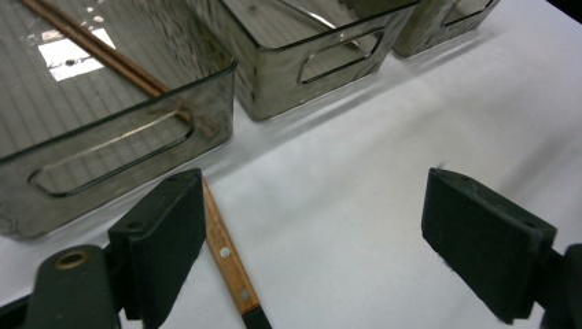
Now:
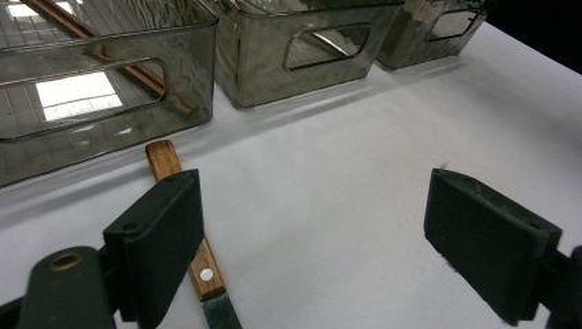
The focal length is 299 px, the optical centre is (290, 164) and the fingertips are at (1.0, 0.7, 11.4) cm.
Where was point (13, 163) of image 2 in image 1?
[72, 207]
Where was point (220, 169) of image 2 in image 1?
[244, 188]
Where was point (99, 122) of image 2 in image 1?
[140, 163]
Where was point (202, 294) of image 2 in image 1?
[242, 310]
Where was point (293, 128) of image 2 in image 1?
[308, 137]
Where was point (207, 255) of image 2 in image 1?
[242, 276]
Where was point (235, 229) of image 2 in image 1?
[262, 247]
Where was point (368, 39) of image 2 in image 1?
[381, 40]
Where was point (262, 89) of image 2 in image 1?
[278, 101]
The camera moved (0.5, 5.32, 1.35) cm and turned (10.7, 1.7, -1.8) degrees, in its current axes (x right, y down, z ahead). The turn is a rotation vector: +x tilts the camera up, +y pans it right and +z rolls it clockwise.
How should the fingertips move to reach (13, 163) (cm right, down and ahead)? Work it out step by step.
In image 1: (72, 207)
Lens distortion: small
Without the rotation = (72, 207) rotated by (-10.7, -1.7, 1.8) degrees = (46, 260)
Disparity in y = 260 - 163 = 97 px
Pixels from centre = 260 - 164 = 96 px
Depth = (focal length × move down - pixels from centre × move ahead) / disparity = (299 × 5.32 - 96 × 1.35) / 97 = (1590.68 - 129.6) / 97 = 1461.08 / 97 = 15.1 cm
Right of the camera ≈ -14.2 cm
Down from the camera ≈ -0.1 cm
From the fingertips = (right, down, depth) - fingertips = (-14.2, -0.1, 15.1) - (1.0, 0.7, 11.4) = (-15.2, -0.8, 3.7) cm
Would the fingertips close on that exact spot? no
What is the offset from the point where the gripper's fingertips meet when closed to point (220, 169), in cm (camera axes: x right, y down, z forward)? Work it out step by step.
In image 1: (244, 188)
Lens distortion: small
Without the rotation = (244, 188) rotated by (-10.7, -1.7, 1.8) degrees = (232, 244)
Disparity in y = 244 - 169 = 75 px
Pixels from centre = 244 - 164 = 80 px
Depth = (focal length × move down - pixels from centre × move ahead) / disparity = (299 × 5.32 - 80 × 1.35) / 75 = (1590.68 - 108) / 75 = 1482.68 / 75 = 19.8 cm
Right of the camera = (x - centre x) × depth / focal length = (220 - 290) × 19.8 / 299 = -4.6 cm
Down from the camera = (y - centre y) × depth / focal length = (169 - 164) × 19.8 / 299 = 0.3 cm
From the fingertips = (right, down, depth) - fingertips = (-4.6, 0.3, 19.8) - (1.0, 0.7, 11.4) = (-5.6, -0.4, 8.4) cm
Would the fingertips close on that exact spot? no
